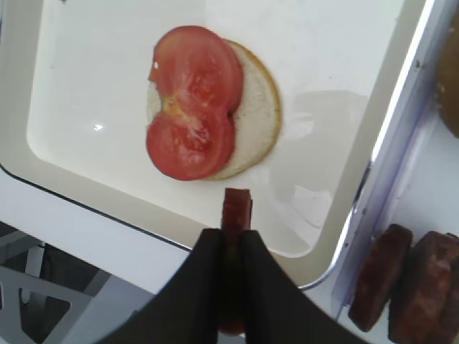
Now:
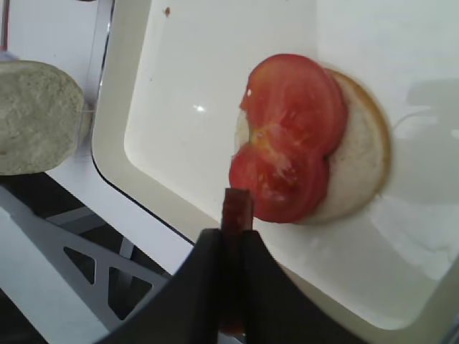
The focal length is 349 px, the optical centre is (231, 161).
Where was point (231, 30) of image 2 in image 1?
[131, 13]
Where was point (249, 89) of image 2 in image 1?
[156, 62]
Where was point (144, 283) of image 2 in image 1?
[61, 302]
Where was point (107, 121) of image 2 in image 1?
[5, 114]
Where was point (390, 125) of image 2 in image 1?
[277, 83]
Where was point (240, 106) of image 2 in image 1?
[149, 79]
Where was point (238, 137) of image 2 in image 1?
[150, 109]
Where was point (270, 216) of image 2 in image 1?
[188, 176]
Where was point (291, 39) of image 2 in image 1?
[188, 17]
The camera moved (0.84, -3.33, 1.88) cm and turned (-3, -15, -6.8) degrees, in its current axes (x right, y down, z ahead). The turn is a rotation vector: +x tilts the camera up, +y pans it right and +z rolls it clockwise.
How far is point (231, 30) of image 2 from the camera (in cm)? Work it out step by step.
Same point in image 1: (131, 13)
Lens distortion: small
Without the rotation = (131, 13) rotated by (3, 15, 6.8) degrees = (242, -9)
Disparity in y = -9 - 30 = -39 px
Pixels from centre = -9 - 161 = -170 px
Depth = (focal length · move down - pixels from centre · move ahead) / disparity = (349 · (-3.33) - (-170) · 1.88) / (-39) = (-1162.17 - (-319.6)) / (-39) = -842.57 / (-39) = 21.6 cm
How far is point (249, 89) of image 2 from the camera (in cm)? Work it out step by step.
Same point in image 1: (156, 62)
Lens distortion: small
Without the rotation = (156, 62) rotated by (3, 15, 6.8) degrees = (261, 41)
Disparity in y = 41 - 89 = -48 px
Pixels from centre = 41 - 161 = -120 px
Depth = (focal length · move down - pixels from centre · move ahead) / disparity = (349 · (-3.33) - (-120) · 1.88) / (-48) = (-1162.17 - (-225.6)) / (-48) = -936.57 / (-48) = 19.5 cm
